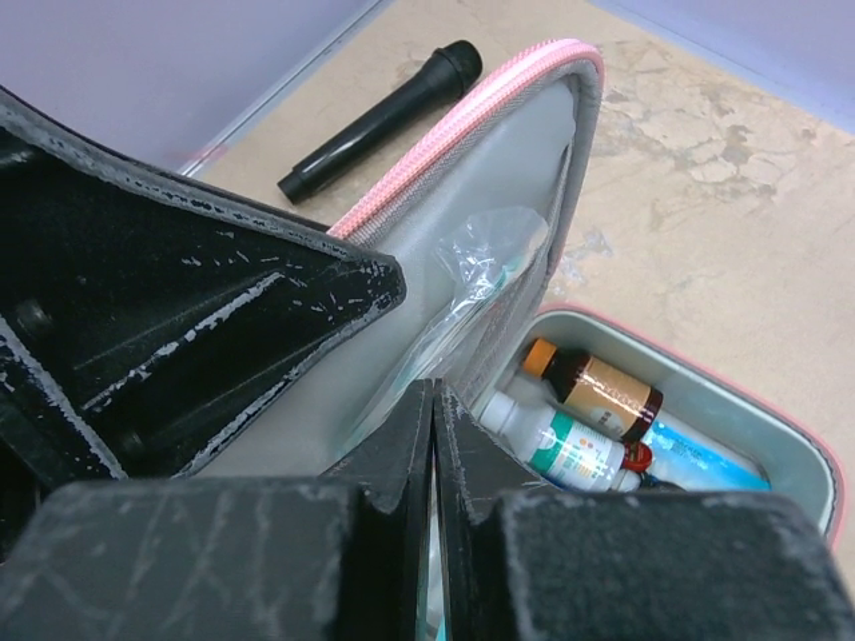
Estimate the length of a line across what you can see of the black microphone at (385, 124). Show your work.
True size ~ 22.8 cm
Opposite edges: (292, 201), (476, 50)
Size in the image = sqrt((476 - 292)**2 + (201 - 50)**2) = 238 px
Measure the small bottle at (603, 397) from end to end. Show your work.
True size ~ 9.9 cm
Opposite edges: (527, 357), (651, 423)
Size in the image = sqrt((651 - 527)**2 + (423 - 357)**2) = 140 px
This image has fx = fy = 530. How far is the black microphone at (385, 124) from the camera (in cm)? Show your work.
Depth = focal length * true size / size in the image = 530 * 22.8 / 238 = 50.8 cm
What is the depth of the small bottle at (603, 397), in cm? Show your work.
Depth = focal length * true size / size in the image = 530 * 9.9 / 140 = 37.5 cm
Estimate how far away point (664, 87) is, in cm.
52.7
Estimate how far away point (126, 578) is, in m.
0.030
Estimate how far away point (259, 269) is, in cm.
11.2
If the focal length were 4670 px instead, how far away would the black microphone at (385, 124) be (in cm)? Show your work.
Depth = focal length * true size / size in the image = 4670 * 22.8 / 238 = 447.4 cm
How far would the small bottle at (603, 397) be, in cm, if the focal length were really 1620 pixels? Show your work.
Depth = focal length * true size / size in the image = 1620 * 9.9 / 140 = 114.6 cm
